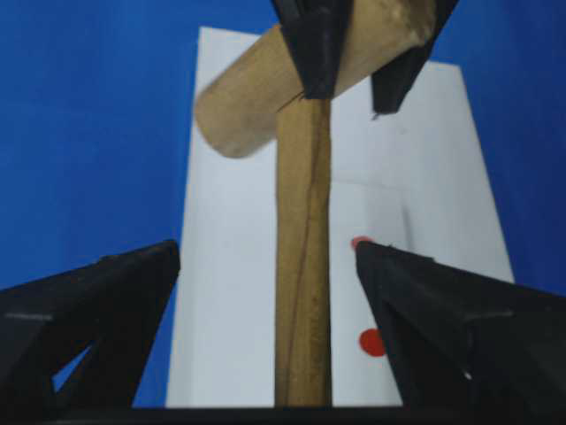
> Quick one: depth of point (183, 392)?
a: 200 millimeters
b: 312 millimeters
b
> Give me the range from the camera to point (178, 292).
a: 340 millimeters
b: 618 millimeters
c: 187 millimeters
a
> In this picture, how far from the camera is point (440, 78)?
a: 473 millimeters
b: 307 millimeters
a
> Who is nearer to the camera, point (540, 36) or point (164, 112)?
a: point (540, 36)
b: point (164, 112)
b
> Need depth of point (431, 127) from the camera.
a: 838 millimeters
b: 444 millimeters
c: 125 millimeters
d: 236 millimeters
b
